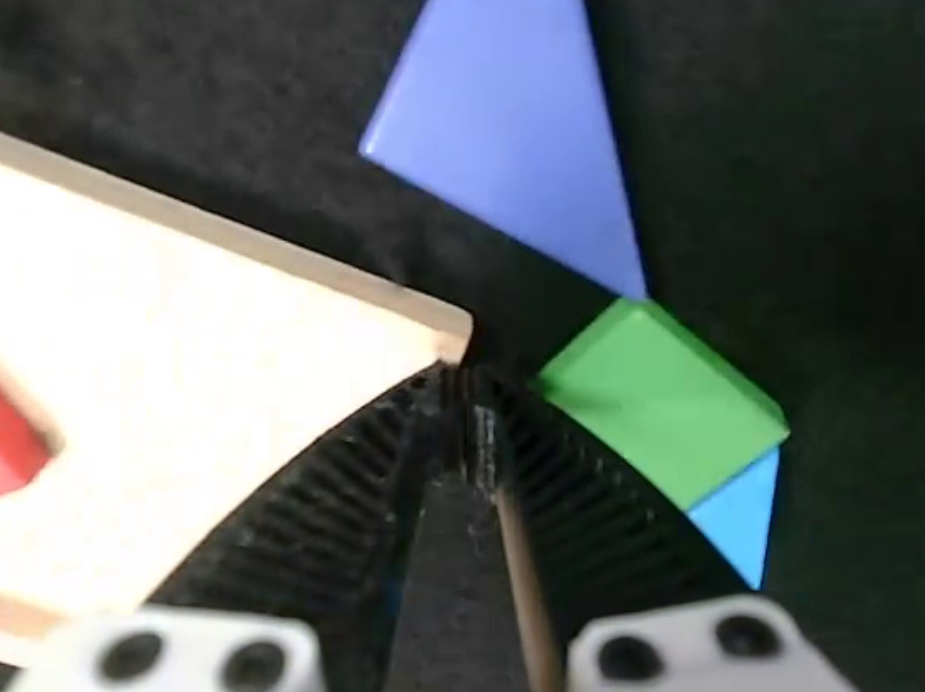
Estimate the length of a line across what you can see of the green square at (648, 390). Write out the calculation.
Actual span ≈ 3.8 cm
Edges: (579, 334), (744, 468)
Span in pixels = √((744 − 579)² + (468 − 334)²) = 213 px
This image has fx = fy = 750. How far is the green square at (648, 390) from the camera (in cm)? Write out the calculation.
Depth = focal length × actual span ÷ span in pixels = 750 × 3.8 ÷ 213 = 13.4 cm
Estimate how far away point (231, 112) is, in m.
0.11
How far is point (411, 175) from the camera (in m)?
0.11
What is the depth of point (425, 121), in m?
0.11
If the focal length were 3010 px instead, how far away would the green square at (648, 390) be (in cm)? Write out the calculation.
Depth = focal length × actual span ÷ span in pixels = 3010 × 3.8 ÷ 213 = 53.7 cm
